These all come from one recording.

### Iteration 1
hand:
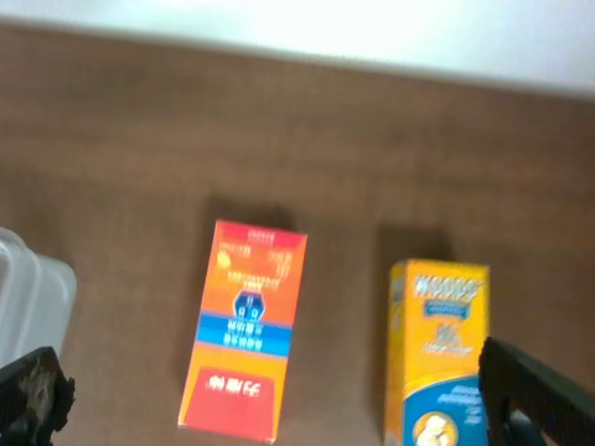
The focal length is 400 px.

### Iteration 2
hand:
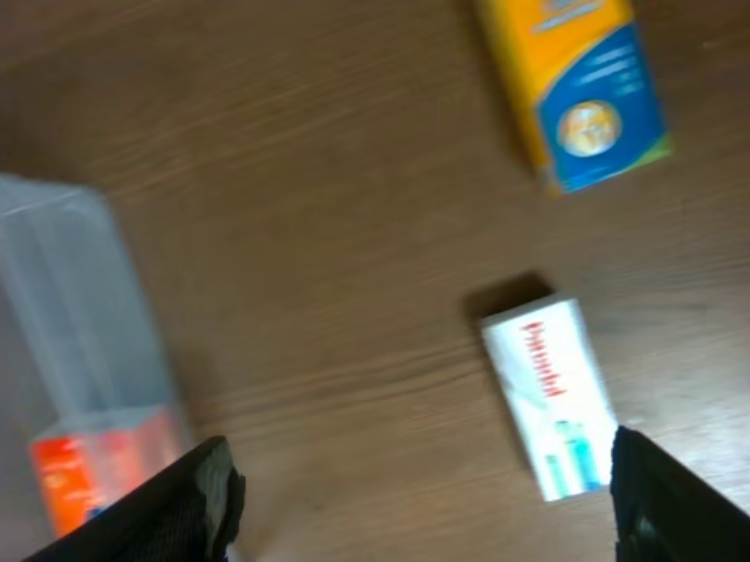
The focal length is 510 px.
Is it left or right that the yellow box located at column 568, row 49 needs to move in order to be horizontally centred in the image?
left
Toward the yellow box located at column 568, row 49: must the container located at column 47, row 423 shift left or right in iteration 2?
right
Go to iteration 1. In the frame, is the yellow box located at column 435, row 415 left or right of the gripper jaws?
right
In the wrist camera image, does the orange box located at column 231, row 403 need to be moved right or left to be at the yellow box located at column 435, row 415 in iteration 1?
right
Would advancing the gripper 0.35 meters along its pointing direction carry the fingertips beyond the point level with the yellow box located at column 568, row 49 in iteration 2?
yes
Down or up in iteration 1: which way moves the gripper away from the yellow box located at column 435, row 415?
up
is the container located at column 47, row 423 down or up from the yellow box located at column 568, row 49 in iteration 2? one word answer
down
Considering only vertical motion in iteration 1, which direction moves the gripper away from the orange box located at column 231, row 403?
up
